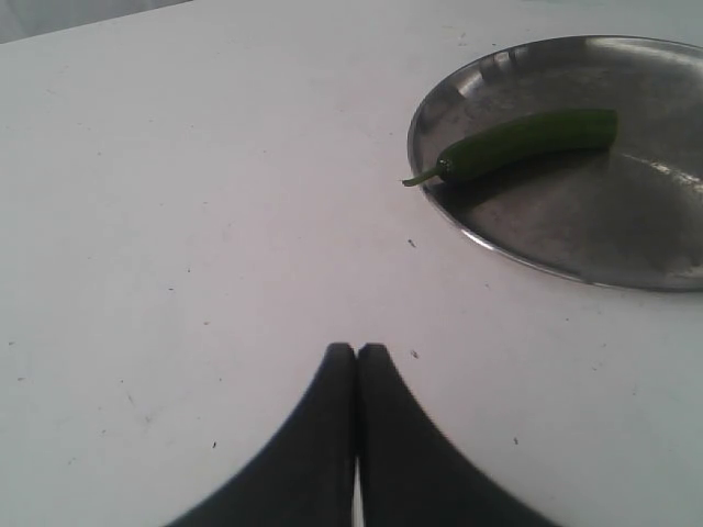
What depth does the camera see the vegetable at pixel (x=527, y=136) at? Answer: approx. 339 mm
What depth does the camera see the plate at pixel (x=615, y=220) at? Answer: approx. 317 mm
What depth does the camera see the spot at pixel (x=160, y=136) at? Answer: approx. 440 mm
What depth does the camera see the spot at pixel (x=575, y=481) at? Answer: approx. 216 mm
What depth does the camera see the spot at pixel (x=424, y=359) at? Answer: approx. 263 mm
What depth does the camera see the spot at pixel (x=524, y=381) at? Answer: approx. 249 mm
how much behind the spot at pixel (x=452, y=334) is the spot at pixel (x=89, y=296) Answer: approx. 49 mm
